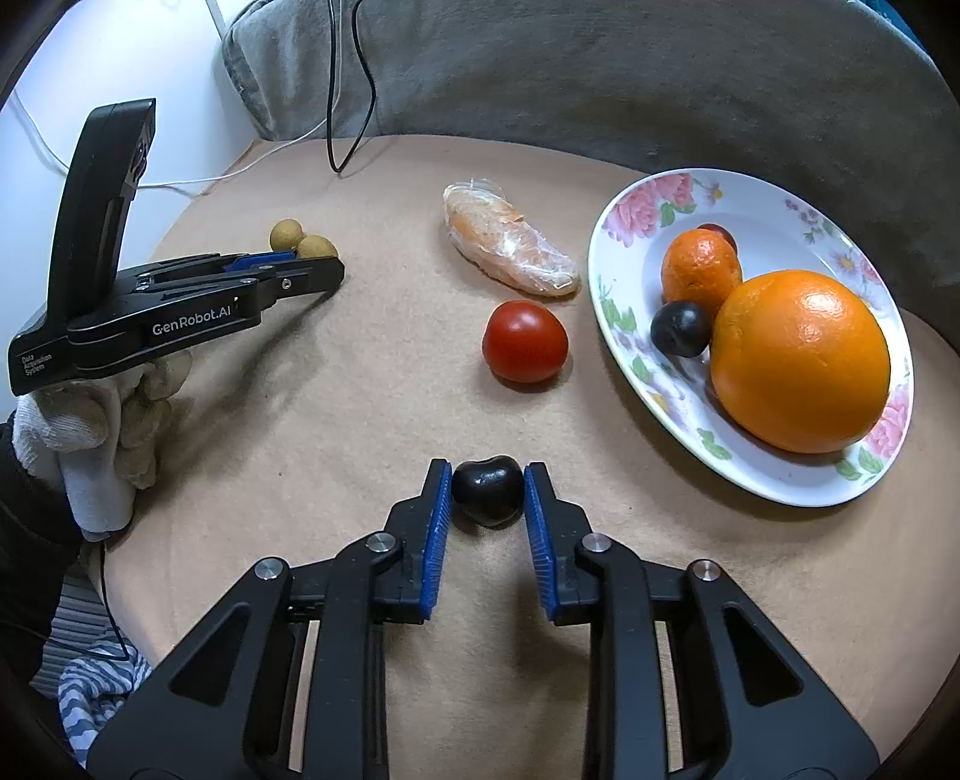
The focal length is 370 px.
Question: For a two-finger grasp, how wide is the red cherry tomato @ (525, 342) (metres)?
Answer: 0.031 m.

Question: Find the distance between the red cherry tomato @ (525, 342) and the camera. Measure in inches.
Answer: 5.1 in.

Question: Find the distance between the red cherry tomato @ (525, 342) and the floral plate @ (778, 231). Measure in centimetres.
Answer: 16.6 cm.

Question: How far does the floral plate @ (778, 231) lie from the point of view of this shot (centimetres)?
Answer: 14.5 cm.

